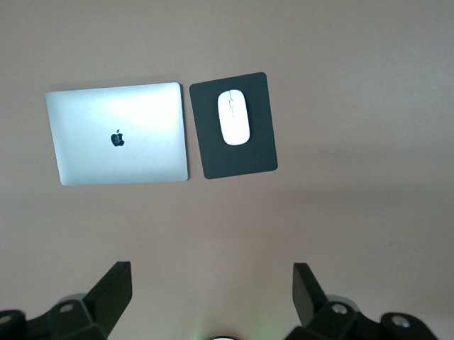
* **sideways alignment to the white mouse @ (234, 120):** 20 millimeters to the right
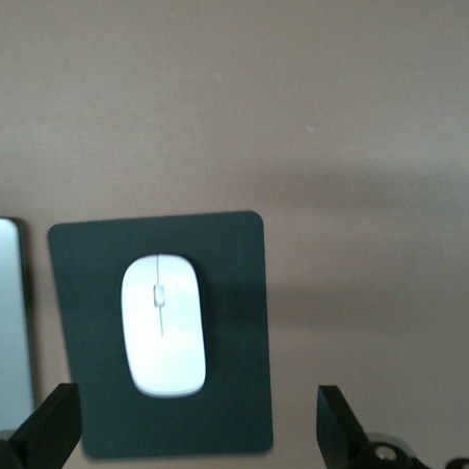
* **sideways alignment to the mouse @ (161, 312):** 36 millimeters to the left
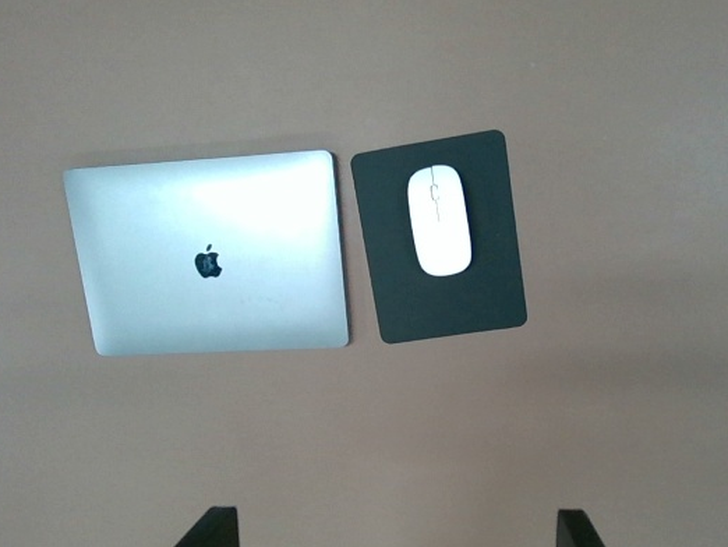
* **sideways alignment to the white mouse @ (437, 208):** 16 millimeters to the right
